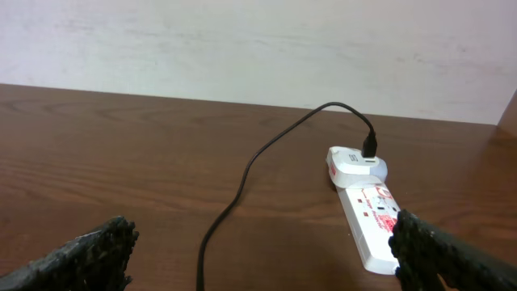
The gripper must shift which way to line up with the white adapter located at 358,173, left or right?
(a) right
(b) left
(a)
The white adapter located at 358,173 — how far ahead of the fingertips along the approach axis?
(a) 12.6 cm
(b) 20.9 cm
(b)
